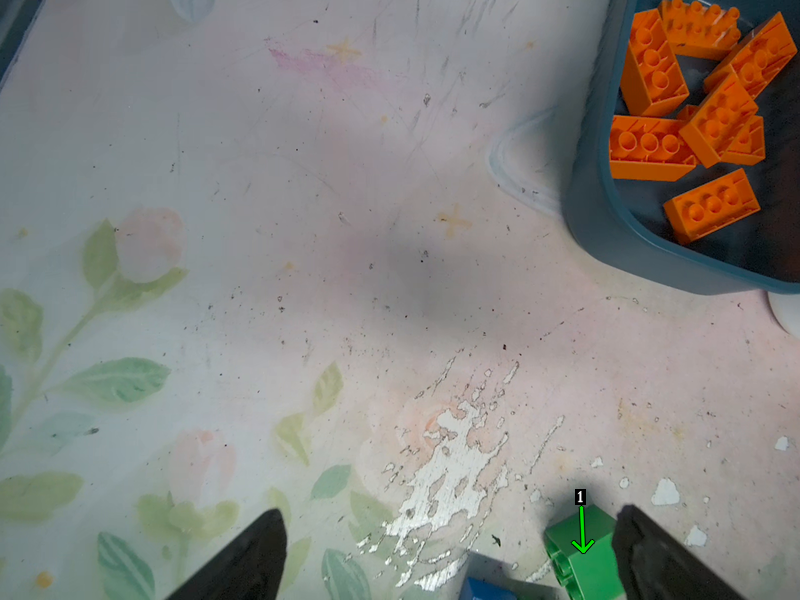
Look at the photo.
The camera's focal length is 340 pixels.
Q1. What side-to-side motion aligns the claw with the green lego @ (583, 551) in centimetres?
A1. Right 7.9 cm.

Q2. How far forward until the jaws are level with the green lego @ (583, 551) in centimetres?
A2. Roughly 5.6 cm.

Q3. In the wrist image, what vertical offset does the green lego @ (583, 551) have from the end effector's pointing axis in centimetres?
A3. Down 10.9 cm.

